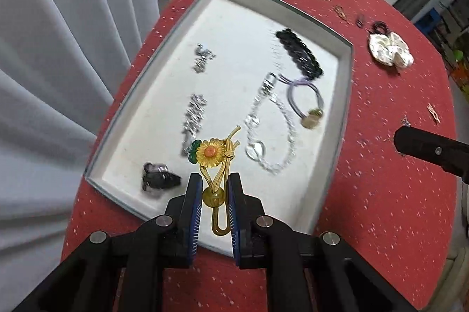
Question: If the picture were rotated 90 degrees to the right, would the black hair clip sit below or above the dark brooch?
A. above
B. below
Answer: B

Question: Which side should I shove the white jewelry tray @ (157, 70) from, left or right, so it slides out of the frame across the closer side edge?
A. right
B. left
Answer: A

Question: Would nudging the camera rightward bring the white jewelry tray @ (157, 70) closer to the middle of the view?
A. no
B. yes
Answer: A

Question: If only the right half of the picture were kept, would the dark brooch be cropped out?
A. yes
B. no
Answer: A

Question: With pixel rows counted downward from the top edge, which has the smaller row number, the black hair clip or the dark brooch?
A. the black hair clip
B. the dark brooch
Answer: A

